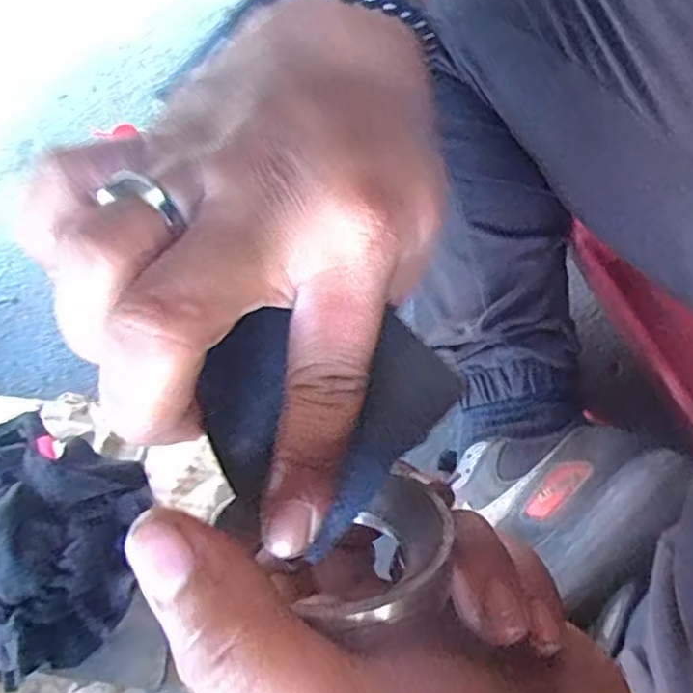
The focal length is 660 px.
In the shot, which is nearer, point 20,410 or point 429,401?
point 429,401

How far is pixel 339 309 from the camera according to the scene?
0.173m

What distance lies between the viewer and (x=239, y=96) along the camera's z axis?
18.4cm

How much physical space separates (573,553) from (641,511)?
4.9cm

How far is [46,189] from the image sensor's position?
16.9cm

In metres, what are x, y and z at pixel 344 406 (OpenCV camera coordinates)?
(0.000, 0.016, 0.179)

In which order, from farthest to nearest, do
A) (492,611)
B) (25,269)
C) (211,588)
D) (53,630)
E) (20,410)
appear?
(25,269) > (20,410) > (53,630) > (492,611) > (211,588)

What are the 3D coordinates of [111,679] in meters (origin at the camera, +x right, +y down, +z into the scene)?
(-0.160, 0.229, 0.495)

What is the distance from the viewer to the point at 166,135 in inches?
7.05

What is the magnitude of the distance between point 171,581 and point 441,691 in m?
0.059

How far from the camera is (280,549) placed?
180 mm

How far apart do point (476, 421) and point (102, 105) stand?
556mm

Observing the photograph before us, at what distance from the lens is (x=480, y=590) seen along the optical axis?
168 millimetres

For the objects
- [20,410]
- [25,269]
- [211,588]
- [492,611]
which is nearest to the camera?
[211,588]

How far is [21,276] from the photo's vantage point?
662 millimetres

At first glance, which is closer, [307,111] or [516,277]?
[307,111]

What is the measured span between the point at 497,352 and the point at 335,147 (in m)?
0.315

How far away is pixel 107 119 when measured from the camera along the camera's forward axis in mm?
746

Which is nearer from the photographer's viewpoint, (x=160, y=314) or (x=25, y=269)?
(x=160, y=314)

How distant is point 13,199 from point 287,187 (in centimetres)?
64.3

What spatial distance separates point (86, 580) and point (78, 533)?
0.034 m

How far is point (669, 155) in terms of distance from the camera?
376 millimetres

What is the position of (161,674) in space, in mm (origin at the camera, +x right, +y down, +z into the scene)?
(-126, 226, 494)
